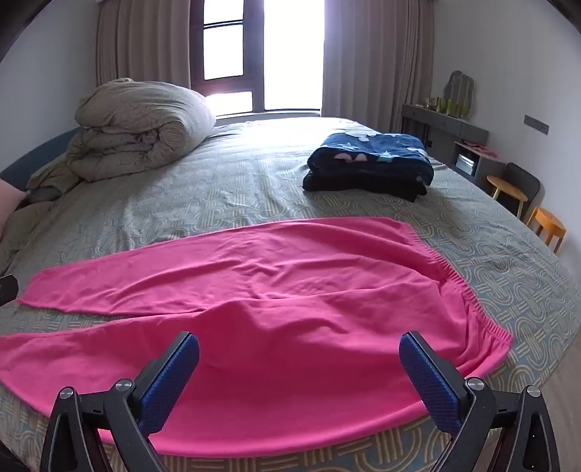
the bed located at <219, 176> depth from viewpoint (m)	0.653
lens-to-point at <130, 187> distance (m)	0.678
the point at <99, 229> distance to camera (m)	0.480
the point at <399, 301> distance to camera (m)	0.251
foreground pick, the point at <430, 423> vs the point at <188, 75>	point at <430, 423>
point-to-point distance the bed located at <219, 176>–the point at <130, 187> (m)	0.340
est. distance the point at <99, 229> to the point at <226, 420> (m)	0.568
